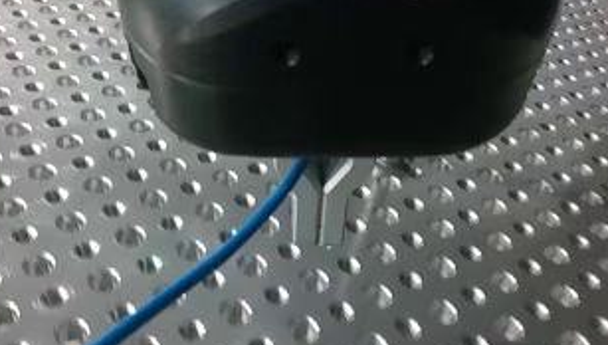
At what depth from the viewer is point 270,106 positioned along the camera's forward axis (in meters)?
0.086

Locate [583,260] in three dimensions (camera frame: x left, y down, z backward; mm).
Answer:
(-97, 31, -214)

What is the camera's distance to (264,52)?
3.13 inches

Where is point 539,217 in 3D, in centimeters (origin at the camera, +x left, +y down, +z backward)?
(-9.0, 1.7, -23.5)

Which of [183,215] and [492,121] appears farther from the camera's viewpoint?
[183,215]

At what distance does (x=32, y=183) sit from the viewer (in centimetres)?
20.0

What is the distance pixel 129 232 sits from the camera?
0.625 ft

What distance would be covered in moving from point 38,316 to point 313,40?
0.400ft

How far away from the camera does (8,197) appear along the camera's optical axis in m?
0.193

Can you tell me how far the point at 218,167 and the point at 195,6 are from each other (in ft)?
0.487

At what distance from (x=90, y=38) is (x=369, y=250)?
0.576ft

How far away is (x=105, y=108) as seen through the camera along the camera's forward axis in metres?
0.243

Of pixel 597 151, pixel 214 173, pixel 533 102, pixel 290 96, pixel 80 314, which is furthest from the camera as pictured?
pixel 533 102

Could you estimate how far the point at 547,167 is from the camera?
0.851 feet

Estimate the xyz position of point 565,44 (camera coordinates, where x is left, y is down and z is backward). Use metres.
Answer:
(-0.155, -0.076, -0.371)

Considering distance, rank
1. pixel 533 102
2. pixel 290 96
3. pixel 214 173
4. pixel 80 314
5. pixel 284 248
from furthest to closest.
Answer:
pixel 533 102 → pixel 214 173 → pixel 284 248 → pixel 80 314 → pixel 290 96

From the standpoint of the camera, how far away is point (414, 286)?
0.636ft

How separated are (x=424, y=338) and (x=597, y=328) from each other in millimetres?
60

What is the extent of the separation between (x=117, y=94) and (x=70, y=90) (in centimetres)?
1.9

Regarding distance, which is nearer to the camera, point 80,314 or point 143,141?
point 80,314

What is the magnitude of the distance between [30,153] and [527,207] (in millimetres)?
188

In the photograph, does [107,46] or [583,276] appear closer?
[583,276]

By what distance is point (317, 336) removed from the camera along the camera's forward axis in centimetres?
17.0
